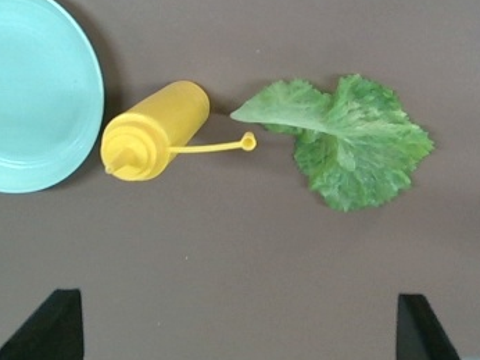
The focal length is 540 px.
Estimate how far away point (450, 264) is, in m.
0.504
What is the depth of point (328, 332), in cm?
53.4
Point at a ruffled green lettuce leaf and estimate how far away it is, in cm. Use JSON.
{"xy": [346, 143], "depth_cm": 46.7}
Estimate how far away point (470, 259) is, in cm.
50.1
